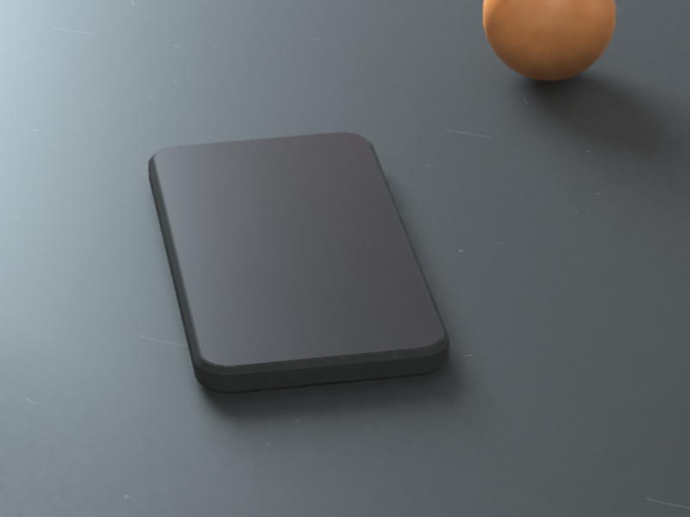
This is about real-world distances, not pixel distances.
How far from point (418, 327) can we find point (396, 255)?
4.3cm

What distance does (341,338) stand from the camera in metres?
0.798

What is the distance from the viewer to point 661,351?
805 mm

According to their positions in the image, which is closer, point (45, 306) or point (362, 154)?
point (45, 306)

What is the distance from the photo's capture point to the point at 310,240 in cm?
85.0

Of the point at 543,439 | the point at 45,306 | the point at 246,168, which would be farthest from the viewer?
the point at 246,168

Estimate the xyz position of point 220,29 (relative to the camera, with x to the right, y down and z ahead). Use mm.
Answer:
(-42, -78, 1009)

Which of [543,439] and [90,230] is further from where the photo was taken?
[90,230]

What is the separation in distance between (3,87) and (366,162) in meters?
0.142

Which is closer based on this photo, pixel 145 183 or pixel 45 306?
pixel 45 306

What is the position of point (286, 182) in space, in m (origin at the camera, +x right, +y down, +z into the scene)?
(-0.017, -0.023, 0.884)

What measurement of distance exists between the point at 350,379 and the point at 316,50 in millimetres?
225

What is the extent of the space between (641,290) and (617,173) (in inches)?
2.98

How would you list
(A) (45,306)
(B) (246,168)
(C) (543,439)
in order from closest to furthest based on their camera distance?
(C) (543,439)
(A) (45,306)
(B) (246,168)

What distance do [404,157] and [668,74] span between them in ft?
0.345

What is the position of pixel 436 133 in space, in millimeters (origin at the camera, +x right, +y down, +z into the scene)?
(29, -39, 932)

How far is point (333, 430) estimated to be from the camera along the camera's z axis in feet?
2.531

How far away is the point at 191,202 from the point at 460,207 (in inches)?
3.15

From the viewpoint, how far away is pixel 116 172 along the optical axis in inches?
35.87

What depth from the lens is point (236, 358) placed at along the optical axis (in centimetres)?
79.0

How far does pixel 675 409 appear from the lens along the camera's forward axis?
0.778 metres

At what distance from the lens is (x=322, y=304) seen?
815mm

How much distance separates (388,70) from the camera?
976mm
